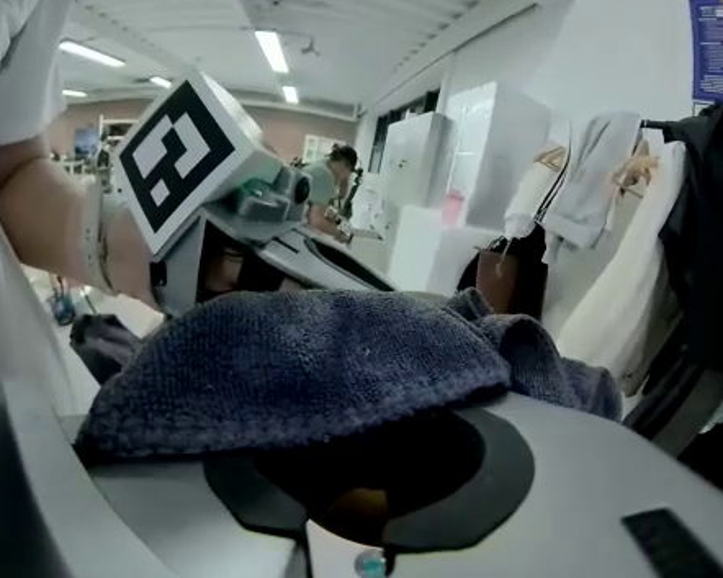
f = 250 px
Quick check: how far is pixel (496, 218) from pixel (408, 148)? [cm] The distance is about 77.8 cm.
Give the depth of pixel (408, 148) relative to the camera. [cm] Roughly 141.9 cm from the viewpoint.
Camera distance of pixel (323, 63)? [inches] I'd say 97.3 in.
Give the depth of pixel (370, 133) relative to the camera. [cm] Estimated at 395.2 cm.
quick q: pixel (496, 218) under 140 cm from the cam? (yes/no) yes
